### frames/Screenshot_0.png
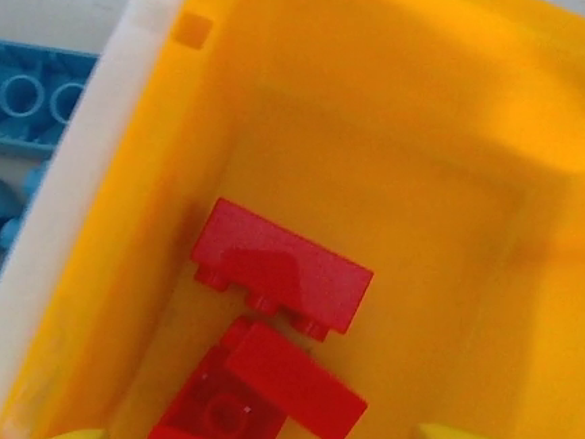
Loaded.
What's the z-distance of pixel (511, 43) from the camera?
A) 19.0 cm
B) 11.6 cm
B)
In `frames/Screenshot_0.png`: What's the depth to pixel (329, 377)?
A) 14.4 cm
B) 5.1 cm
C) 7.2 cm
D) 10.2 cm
A)
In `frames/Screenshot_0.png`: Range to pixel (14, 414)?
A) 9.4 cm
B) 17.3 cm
A)
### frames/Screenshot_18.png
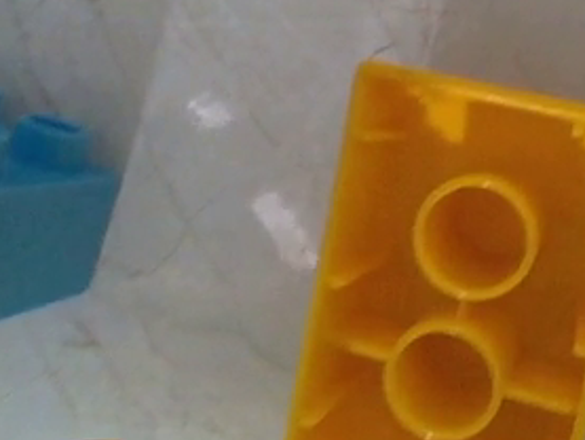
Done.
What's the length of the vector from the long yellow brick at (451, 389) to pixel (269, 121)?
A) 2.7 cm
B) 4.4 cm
B)
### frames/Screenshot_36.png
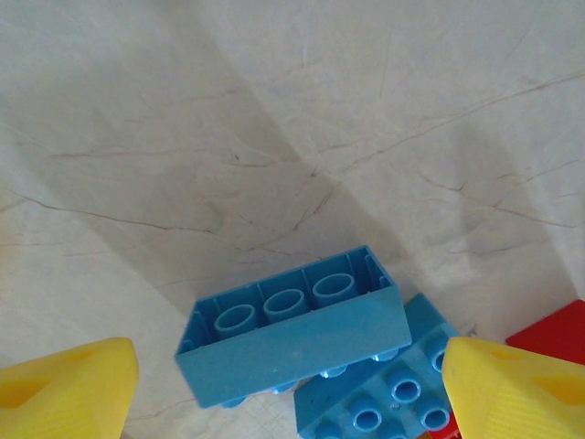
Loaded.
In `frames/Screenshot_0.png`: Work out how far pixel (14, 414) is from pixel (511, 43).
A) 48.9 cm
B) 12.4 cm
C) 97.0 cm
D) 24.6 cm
B)
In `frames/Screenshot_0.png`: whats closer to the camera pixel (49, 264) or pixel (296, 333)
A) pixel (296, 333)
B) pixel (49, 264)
B)
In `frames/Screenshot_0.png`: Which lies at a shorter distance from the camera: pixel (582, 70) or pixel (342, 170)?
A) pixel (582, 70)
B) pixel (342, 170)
A)
